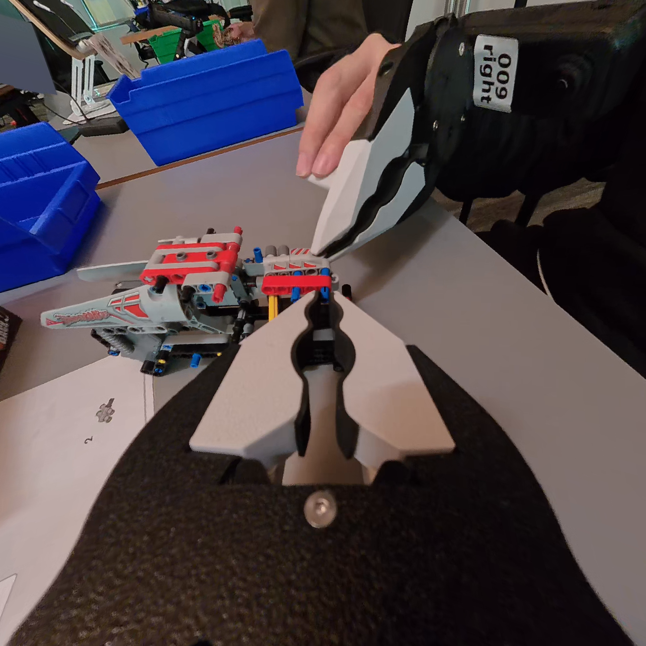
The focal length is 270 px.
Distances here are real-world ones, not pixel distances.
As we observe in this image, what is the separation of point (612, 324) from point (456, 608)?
266 millimetres

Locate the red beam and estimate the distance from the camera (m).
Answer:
(297, 284), 0.150 m

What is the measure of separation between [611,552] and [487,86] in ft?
0.858

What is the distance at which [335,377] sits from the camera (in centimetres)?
18.8

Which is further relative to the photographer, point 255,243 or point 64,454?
point 255,243

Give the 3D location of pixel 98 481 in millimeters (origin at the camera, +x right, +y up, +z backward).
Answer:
(-139, -98, -168)

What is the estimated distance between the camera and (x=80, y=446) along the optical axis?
0.184 meters

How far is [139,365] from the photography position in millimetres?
219

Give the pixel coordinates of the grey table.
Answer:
(454, 349)

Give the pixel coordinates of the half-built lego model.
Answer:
[195, 297]

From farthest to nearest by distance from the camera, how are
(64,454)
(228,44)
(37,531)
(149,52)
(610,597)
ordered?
(149,52) > (228,44) > (64,454) > (37,531) > (610,597)

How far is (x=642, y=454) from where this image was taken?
13.7 cm

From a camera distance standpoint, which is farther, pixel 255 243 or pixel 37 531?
pixel 255 243

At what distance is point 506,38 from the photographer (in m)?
0.150

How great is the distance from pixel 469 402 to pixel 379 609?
0.052 m

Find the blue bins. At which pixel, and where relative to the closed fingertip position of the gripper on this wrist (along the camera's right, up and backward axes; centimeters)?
(209, 101), offset (-18.1, 33.9, -27.9)

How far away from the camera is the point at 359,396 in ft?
0.255

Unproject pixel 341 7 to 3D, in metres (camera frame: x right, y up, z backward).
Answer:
(0.051, 0.871, -0.748)

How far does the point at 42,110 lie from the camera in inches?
115.16

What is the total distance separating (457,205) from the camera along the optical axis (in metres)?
1.435

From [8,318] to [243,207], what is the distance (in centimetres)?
26.5
